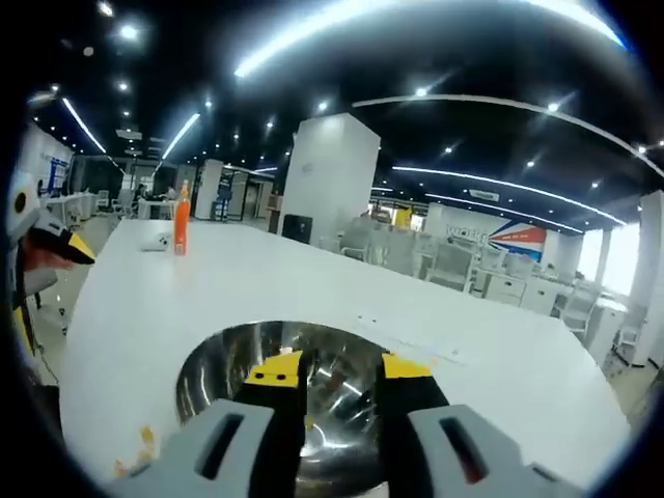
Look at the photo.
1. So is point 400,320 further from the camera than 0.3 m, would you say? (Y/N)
Y
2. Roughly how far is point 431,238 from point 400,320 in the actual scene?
approx. 1.89 m
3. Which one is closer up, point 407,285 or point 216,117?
point 407,285
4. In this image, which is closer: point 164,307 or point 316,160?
point 164,307
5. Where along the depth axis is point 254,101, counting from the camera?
approx. 2.88 m
